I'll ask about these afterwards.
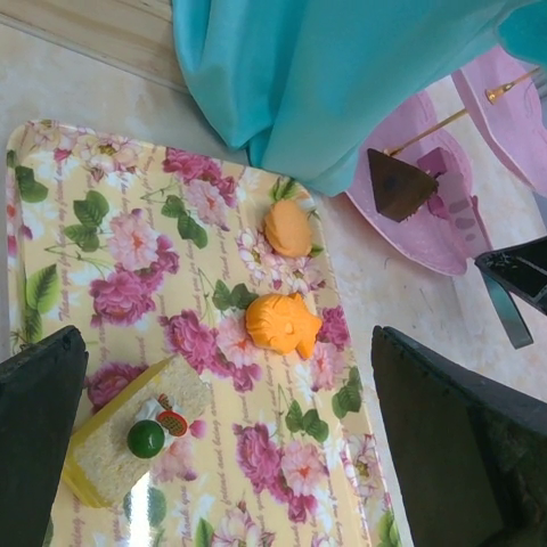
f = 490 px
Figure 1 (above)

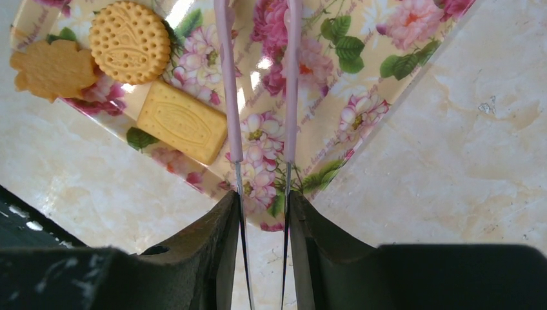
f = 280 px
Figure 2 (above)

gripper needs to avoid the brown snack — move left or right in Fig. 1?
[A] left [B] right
A
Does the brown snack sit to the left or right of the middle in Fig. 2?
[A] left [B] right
A
